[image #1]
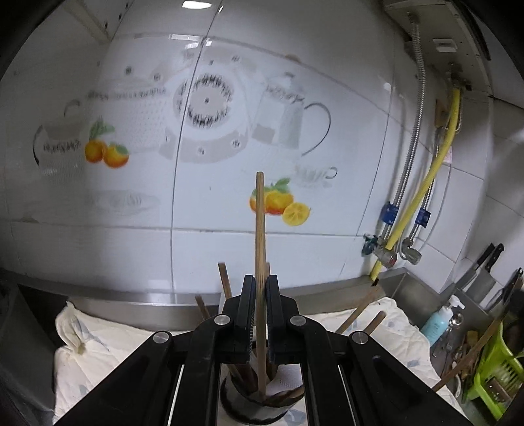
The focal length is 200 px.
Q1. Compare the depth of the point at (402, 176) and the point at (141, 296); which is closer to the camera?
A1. Pretty sure it's the point at (141, 296).

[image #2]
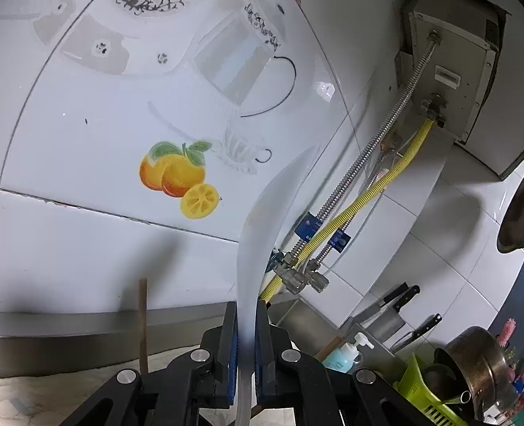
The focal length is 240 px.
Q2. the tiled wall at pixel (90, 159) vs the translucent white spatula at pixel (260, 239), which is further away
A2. The tiled wall is the more distant one.

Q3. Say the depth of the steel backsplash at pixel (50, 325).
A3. About 13.1 centimetres from the camera.

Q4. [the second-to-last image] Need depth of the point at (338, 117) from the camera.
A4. About 25.4 centimetres from the camera.

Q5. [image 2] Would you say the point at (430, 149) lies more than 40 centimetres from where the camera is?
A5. yes

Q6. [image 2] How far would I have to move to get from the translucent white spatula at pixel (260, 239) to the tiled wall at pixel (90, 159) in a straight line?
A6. Around 12.4 centimetres.

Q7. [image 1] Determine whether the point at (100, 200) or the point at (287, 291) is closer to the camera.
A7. The point at (100, 200) is closer.

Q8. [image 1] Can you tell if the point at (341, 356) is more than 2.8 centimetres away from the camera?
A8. yes

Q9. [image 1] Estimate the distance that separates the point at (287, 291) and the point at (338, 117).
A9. They're about 30.4 centimetres apart.

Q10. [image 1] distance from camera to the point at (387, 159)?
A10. Depth: 32.2 centimetres.

